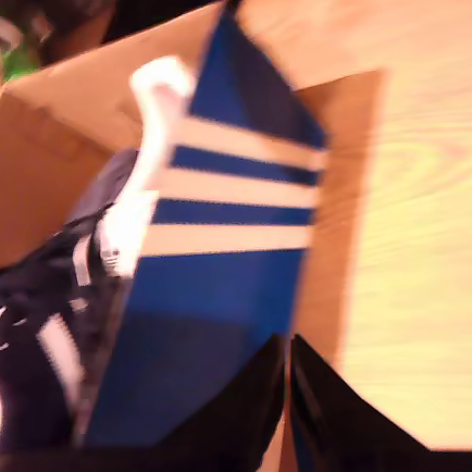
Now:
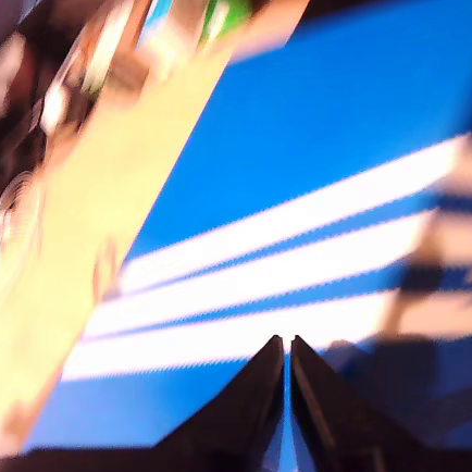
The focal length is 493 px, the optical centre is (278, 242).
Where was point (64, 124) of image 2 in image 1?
out of view
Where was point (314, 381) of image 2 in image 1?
on the gripper
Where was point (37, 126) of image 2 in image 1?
out of view
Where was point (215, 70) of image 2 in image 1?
hidden
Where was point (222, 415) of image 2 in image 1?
on the gripper
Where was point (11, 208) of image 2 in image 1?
out of view
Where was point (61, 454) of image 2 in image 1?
on the gripper
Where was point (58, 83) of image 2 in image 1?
out of view
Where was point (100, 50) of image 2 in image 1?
out of view
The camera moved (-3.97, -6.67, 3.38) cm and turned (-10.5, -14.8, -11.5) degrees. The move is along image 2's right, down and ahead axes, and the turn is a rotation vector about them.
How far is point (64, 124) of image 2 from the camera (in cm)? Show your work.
In image 1: out of view, so can't triangulate
Estimated depth ~ 77.6 cm
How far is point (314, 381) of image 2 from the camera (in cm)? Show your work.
In image 1: it moves with the camera, so can't triangulate
Estimated depth ~ 10.2 cm
